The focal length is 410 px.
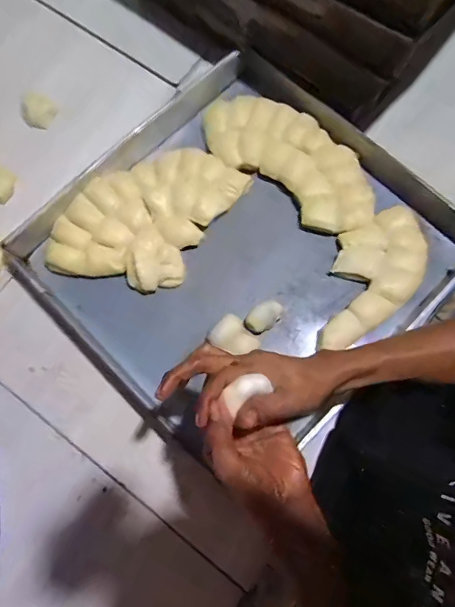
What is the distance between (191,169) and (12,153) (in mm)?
387

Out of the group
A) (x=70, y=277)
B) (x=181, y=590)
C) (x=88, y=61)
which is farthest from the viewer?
(x=88, y=61)

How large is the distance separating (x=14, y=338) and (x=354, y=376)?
0.463m

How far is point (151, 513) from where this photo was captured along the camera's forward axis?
496 mm

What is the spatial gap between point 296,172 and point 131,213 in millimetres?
239

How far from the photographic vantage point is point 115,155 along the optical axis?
1.983 ft

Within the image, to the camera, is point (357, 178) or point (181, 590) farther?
point (357, 178)

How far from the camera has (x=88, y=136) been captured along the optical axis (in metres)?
0.778

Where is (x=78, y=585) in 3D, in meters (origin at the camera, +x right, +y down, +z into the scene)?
(-0.173, 0.329, 0.466)

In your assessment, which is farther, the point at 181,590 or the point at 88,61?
the point at 88,61

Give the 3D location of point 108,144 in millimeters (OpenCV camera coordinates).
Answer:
(-219, -292, 785)

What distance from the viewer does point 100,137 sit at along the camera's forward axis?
779 mm

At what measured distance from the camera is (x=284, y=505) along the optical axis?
0.341m

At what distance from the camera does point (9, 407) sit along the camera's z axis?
1.766ft

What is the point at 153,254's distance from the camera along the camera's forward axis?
0.568 meters

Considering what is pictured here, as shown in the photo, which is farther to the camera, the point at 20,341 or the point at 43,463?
the point at 20,341

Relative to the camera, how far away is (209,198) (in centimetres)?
60.3

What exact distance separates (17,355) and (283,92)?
0.540 m

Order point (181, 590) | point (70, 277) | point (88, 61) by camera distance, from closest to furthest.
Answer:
point (181, 590), point (70, 277), point (88, 61)

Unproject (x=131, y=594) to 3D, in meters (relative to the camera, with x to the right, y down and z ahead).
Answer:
(-0.114, 0.344, 0.470)

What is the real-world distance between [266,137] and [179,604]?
2.067 feet

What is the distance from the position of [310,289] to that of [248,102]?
308mm

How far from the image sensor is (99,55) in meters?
0.708
